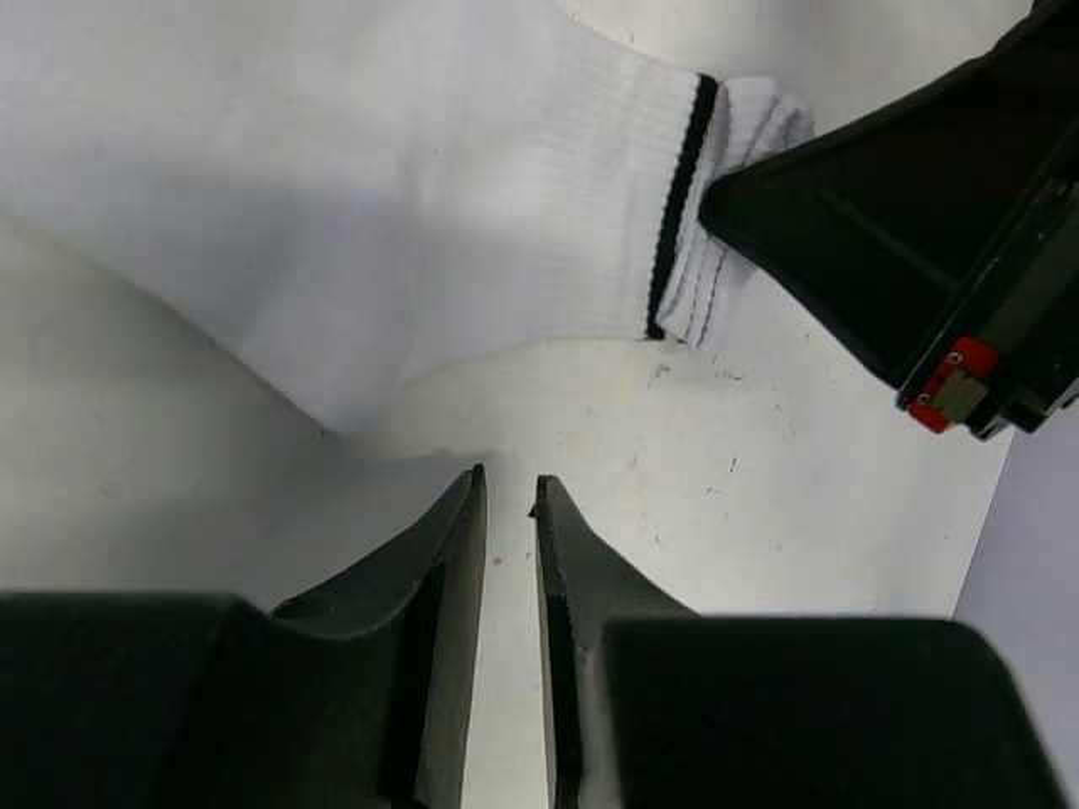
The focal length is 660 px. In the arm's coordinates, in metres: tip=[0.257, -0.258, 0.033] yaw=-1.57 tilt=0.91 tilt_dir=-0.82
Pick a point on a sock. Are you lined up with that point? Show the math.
Sock: pixel (376, 192)
Spot straight below the gripper: (450, 458)
Error right in the picture ≈ -0.017 m
Error up in the picture ≈ 0.063 m
Picture right, in the arm's axes = (cos(yaw), sin(yaw)) = (cos(-1.57), sin(-1.57)) = (0.001, -1.000)
Picture up, in the arm's axes = (-sin(yaw), cos(yaw)) = (1.000, 0.001)
Move = error right · picture right + error up · picture up = -0.017 · (0.001, -1.000) + 0.063 · (1.000, 0.001) = (0.063, 0.017) m
Goal = tip + move = (0.257, -0.258) + (0.063, 0.017) = (0.320, -0.241) m
Distance to move = √(0.063² + 0.017²) = 0.065 m
Lined up (within 0.02 m)? 0.065 ≥ 0.02, so no
